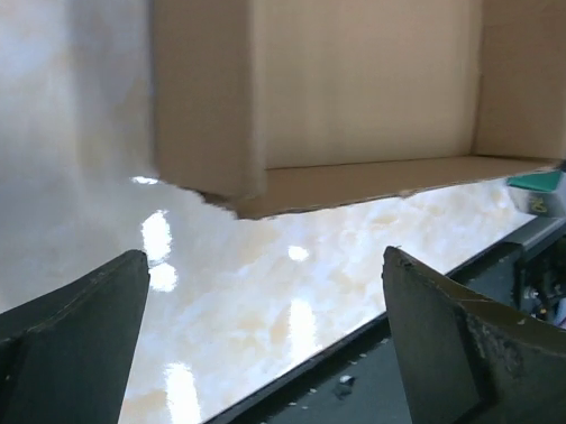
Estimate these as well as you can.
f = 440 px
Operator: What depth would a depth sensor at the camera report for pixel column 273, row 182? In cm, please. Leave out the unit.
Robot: 18
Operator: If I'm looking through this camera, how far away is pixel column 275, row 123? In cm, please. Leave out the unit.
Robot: 21
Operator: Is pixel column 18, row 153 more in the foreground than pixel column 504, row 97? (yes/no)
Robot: yes
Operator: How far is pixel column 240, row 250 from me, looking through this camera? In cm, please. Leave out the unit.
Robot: 21
